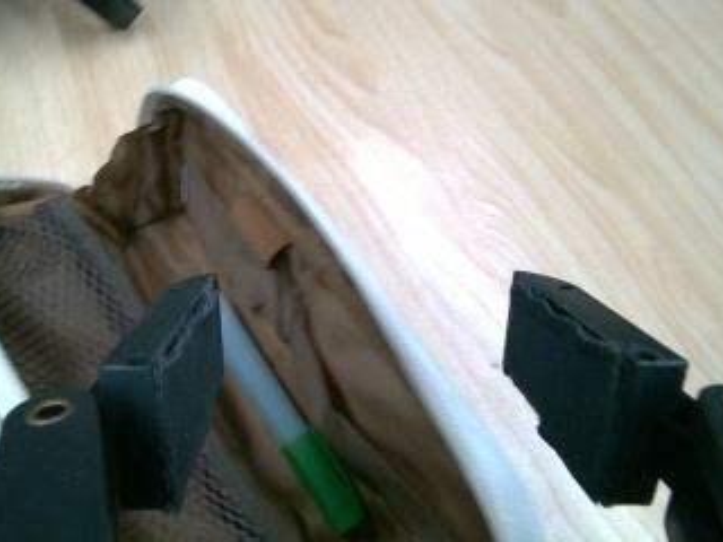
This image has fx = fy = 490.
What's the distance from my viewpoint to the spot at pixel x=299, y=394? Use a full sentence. The camera is separated from the spot at pixel x=299, y=394 by 211 millimeters.
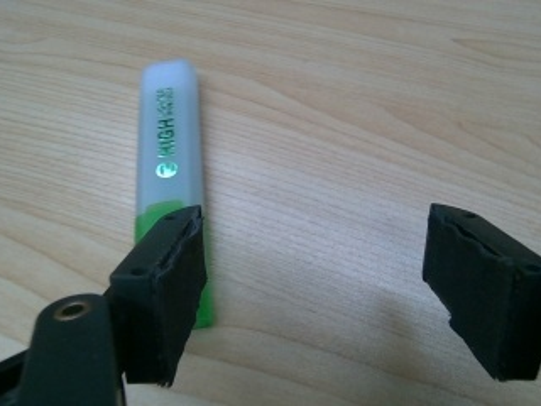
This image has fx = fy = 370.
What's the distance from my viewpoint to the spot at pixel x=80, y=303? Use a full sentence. The camera is separated from the spot at pixel x=80, y=303 by 64 millimeters.
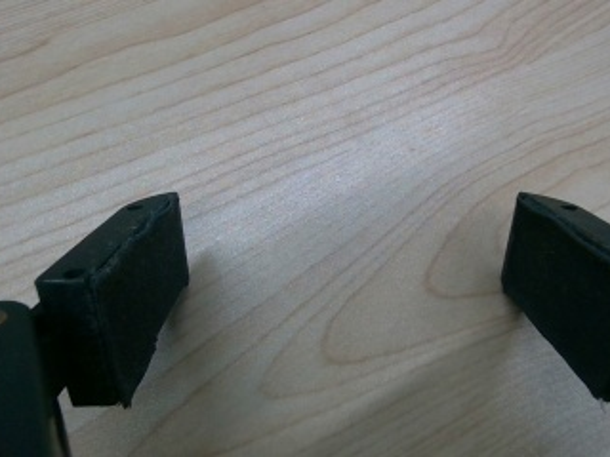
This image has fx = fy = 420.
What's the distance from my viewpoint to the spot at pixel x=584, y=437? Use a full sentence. The camera is separated from the spot at pixel x=584, y=437 by 86 millimeters.
